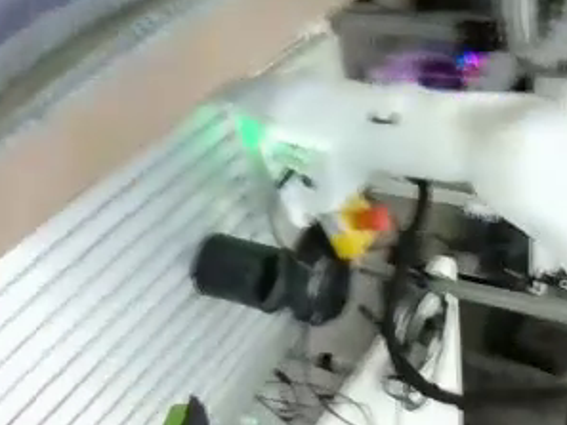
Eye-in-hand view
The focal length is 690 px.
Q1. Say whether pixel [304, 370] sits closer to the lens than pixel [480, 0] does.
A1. yes

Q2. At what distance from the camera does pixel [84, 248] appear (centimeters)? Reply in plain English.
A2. Measured from the camera, pixel [84, 248] is 69.1 centimeters away.

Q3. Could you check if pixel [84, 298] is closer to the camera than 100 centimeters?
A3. yes

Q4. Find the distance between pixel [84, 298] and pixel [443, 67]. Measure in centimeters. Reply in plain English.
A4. The direct distance between pixel [84, 298] and pixel [443, 67] works out to 204.0 centimeters.

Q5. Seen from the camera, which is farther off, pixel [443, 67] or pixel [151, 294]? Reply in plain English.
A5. Measured from the camera, the farther of pixel [443, 67] and pixel [151, 294] is pixel [443, 67].

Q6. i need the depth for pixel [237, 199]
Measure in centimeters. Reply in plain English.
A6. Pixel [237, 199] has a depth from the camera of 88.1 centimeters.

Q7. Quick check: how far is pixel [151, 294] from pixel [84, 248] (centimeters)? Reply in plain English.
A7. The direct distance between pixel [151, 294] and pixel [84, 248] works out to 11.9 centimeters.

